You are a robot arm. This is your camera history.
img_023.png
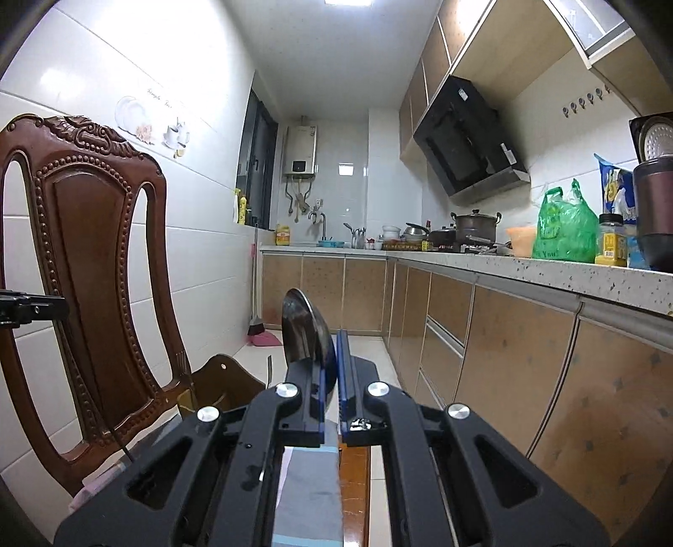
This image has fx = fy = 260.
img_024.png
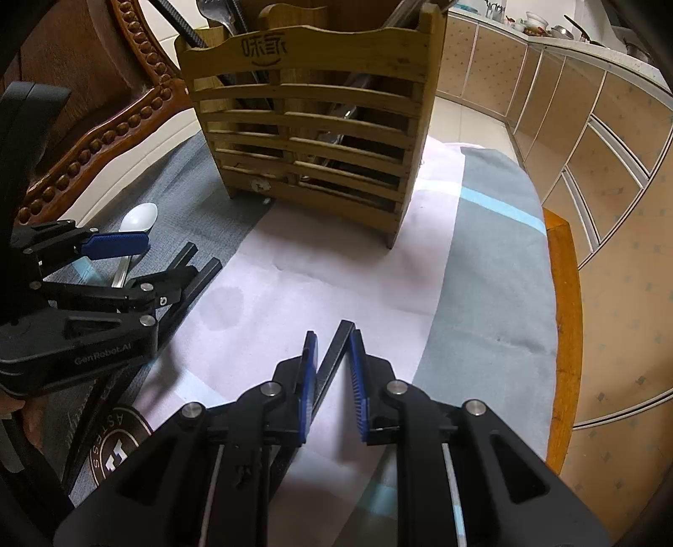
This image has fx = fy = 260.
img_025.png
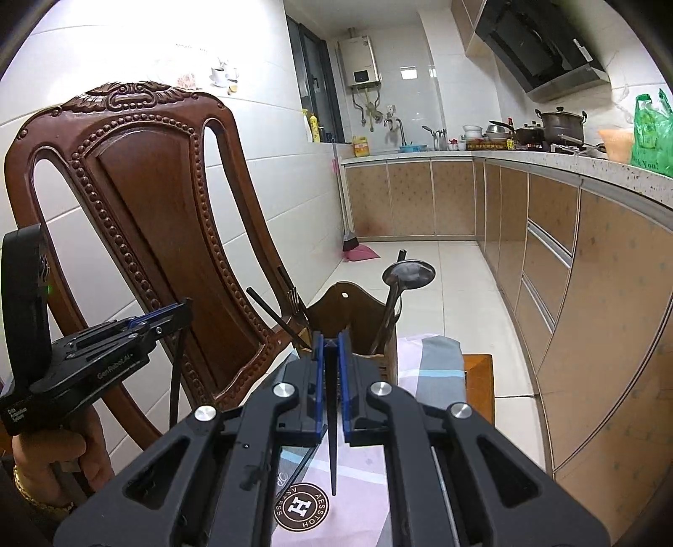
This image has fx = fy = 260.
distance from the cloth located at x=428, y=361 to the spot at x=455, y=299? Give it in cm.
105.1 centimetres.
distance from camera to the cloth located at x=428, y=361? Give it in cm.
44.3 centimetres.
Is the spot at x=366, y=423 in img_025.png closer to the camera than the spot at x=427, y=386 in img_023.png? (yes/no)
Yes.
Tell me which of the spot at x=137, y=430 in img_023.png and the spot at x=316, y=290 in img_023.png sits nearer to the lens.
The spot at x=137, y=430 in img_023.png.
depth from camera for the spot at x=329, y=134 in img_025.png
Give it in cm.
197.1 centimetres.
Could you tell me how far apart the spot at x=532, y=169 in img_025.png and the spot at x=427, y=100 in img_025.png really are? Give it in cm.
188.0 centimetres.
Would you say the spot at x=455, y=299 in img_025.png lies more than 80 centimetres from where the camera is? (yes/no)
Yes.
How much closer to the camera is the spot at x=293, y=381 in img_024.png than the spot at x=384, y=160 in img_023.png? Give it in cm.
231.3 centimetres.
